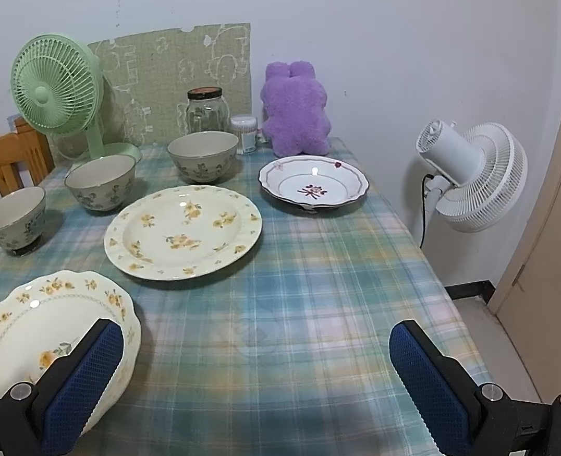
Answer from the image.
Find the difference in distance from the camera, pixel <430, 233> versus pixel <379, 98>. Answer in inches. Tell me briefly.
Pixel <430, 233> is farther from the camera than pixel <379, 98> by 11.4in.

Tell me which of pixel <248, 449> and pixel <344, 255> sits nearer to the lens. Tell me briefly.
The nearer to the camera, of pixel <248, 449> and pixel <344, 255>, is pixel <248, 449>.

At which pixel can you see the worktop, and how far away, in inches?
<311, 291>, 13.9in

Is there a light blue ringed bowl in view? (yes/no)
no

